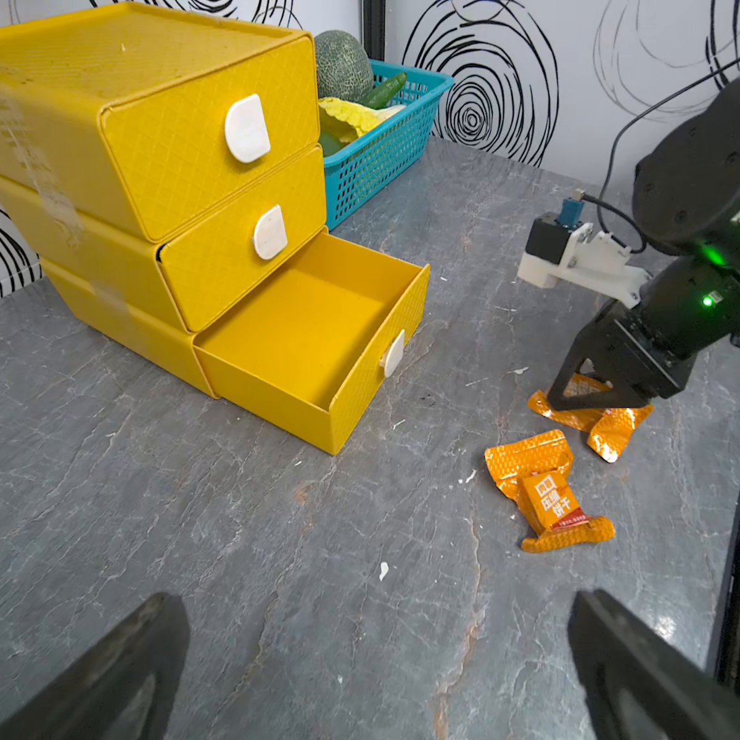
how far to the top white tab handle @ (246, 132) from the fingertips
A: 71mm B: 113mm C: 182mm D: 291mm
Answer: D: 291mm
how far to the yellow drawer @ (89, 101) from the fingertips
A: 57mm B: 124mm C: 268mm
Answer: C: 268mm
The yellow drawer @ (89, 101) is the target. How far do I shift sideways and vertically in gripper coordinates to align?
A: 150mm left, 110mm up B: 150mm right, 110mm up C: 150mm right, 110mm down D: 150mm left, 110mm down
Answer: A: 150mm left, 110mm up
